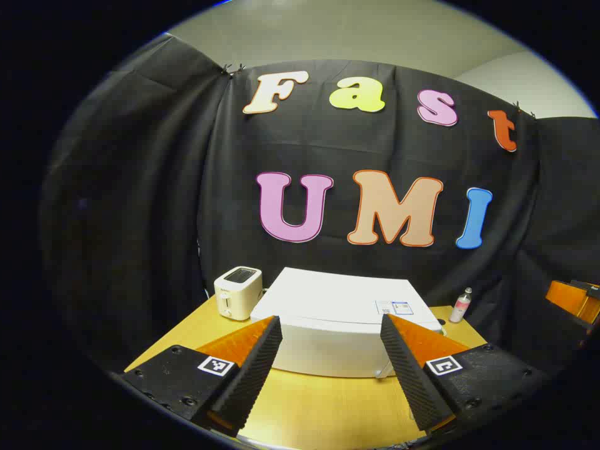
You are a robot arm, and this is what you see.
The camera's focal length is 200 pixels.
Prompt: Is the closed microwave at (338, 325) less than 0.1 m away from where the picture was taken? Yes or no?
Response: no

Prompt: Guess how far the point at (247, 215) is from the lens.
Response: approx. 0.810 m

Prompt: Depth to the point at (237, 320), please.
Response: approx. 0.610 m

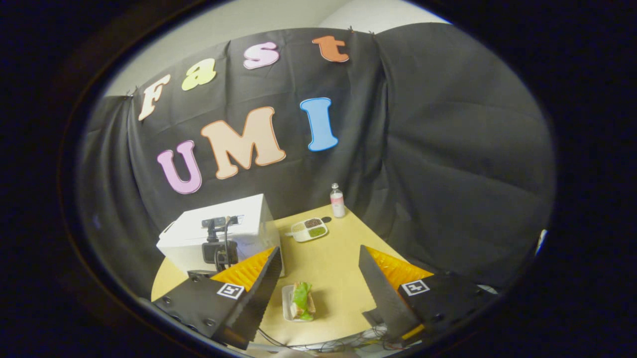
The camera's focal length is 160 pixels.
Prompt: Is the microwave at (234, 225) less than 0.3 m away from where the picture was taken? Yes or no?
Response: no

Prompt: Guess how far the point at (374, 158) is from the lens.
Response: approx. 0.908 m

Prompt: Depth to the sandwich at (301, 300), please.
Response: approx. 0.268 m

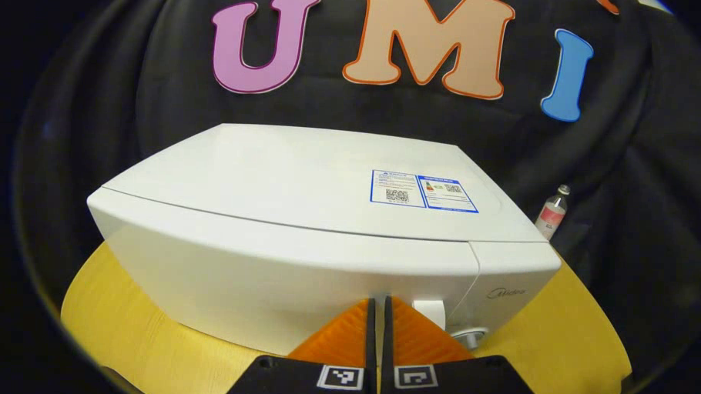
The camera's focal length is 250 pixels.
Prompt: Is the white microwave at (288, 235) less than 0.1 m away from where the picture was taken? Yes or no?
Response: no

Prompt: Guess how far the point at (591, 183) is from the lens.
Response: approx. 0.439 m

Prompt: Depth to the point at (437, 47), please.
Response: approx. 0.387 m

